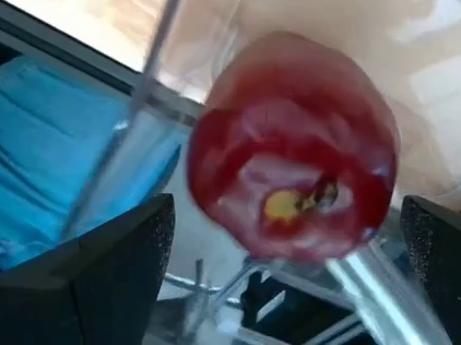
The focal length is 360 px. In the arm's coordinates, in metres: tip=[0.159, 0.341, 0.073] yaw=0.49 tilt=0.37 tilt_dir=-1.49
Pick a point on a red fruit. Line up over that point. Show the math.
Red fruit: at (292, 159)
Spot straight below the gripper: (303, 93)
Error right in the picture ≈ -0.001 m
Error up in the picture ≈ 0.022 m (measured parallel to the ground, though from here the point appears below the landing spot)
Picture right, in the arm's axes = (cos(yaw), sin(yaw)) = (cos(0.49), sin(0.49)) = (0.882, 0.471)
Picture up, in the arm's axes = (-sin(yaw), cos(yaw)) = (-0.471, 0.882)
Move = error right * picture right + error up * picture up = -0.001 * (0.882, 0.471) + 0.022 * (-0.471, 0.882) = (-0.011, 0.019) m
Target = tip + move = (0.159, 0.341) + (-0.011, 0.019) = (0.148, 0.360) m
Length of the move = sqrt((-0.011)^2 + 0.019^2) = 0.022 m
Lined up already (within 0.02 m)? 0.022 >= 0.02, so no
